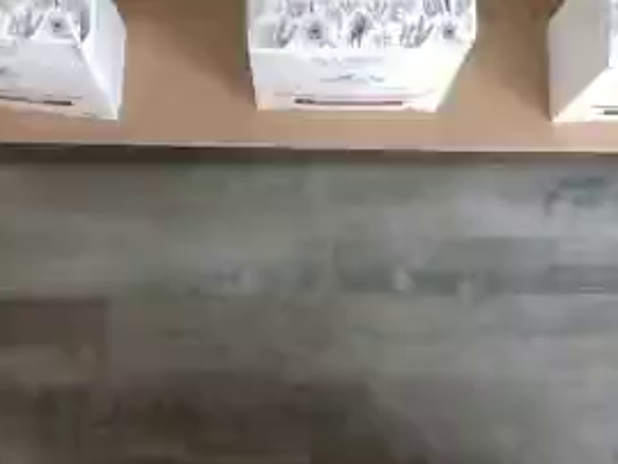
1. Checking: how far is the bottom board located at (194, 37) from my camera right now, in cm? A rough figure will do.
The bottom board located at (194, 37) appears at a camera distance of 97 cm.
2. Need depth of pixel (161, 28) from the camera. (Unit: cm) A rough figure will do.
The distance between the lens and pixel (161, 28) is 97 cm.
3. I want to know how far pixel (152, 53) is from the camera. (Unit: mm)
From the viewpoint of this photo, pixel (152, 53) is 968 mm away.
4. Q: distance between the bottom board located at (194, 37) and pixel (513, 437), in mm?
The segment joining the bottom board located at (194, 37) and pixel (513, 437) has a length of 364 mm.
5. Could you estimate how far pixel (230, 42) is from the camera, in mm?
Pixel (230, 42) is at a depth of 969 mm.
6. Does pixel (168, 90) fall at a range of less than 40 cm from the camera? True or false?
false
